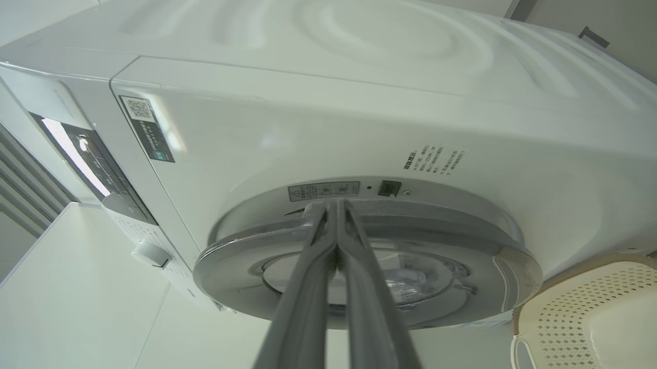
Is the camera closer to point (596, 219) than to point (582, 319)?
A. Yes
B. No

A

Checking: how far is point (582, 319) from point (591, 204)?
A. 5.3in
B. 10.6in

B

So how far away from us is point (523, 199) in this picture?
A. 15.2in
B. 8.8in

B

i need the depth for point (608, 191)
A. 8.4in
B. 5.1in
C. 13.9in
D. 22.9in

A

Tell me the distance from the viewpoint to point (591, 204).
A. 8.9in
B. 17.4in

A

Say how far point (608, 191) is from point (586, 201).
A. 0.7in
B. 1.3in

A

